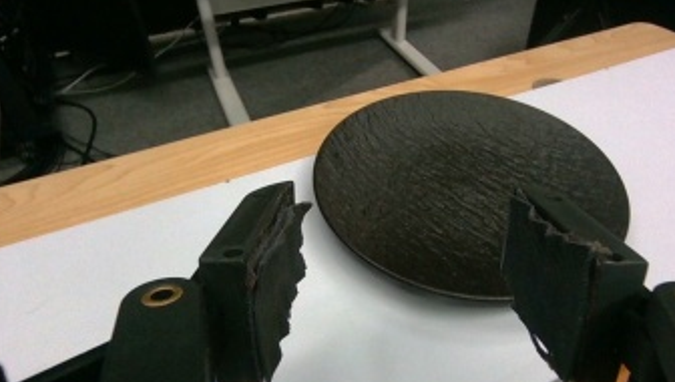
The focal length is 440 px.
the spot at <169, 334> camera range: 0.061 meters.
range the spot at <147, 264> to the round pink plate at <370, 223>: Not in this picture.
